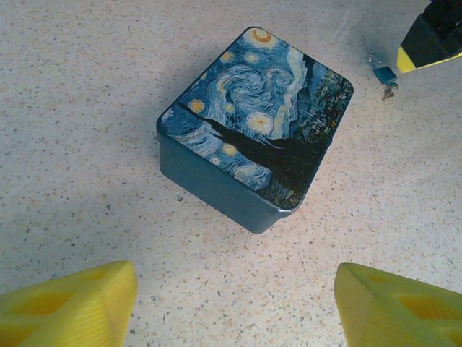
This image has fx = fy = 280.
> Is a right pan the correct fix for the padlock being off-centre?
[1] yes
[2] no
[1] yes
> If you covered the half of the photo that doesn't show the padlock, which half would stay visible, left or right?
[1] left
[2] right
[2] right
